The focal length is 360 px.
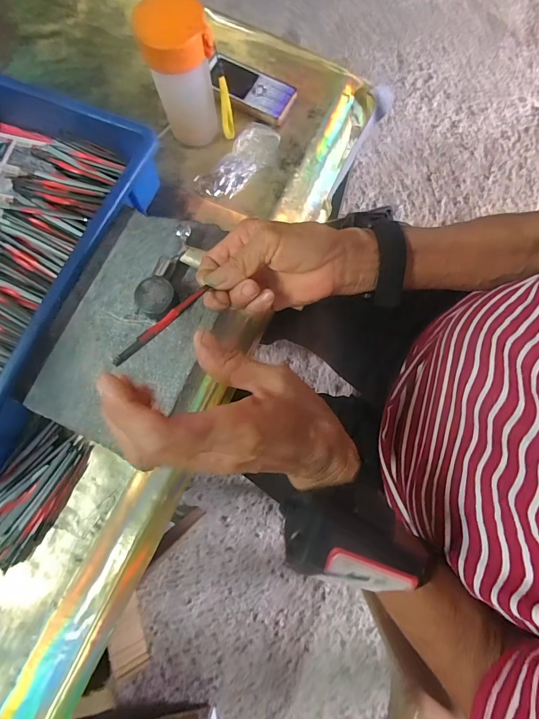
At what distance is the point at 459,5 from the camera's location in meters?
1.207

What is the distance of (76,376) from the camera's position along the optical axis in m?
0.348

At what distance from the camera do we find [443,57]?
1.154m

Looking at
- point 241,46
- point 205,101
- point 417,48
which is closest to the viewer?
point 205,101

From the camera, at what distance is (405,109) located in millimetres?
1112

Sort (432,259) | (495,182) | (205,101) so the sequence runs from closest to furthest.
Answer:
1. (432,259)
2. (205,101)
3. (495,182)

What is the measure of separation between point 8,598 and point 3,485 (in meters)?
0.108

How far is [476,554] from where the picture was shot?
0.225 m

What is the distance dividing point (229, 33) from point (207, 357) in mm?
529

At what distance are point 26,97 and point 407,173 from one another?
0.988m

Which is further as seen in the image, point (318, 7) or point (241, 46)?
point (318, 7)

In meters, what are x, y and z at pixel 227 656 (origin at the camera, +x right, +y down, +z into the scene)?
(-0.091, 0.648, 0.790)

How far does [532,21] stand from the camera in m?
1.177

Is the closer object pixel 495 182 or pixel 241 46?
pixel 241 46

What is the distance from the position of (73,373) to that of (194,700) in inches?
32.68

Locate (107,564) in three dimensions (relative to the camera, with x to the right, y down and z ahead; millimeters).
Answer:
(-164, 207, 366)

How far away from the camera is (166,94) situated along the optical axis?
1.336 feet

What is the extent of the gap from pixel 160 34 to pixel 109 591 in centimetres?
54.8

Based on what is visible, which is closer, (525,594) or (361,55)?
(525,594)

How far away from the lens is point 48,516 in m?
0.357

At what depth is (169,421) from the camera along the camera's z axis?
0.156m

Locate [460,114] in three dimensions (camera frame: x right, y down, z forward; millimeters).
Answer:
(584, -750, 1109)

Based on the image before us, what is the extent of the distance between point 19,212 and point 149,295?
0.193m
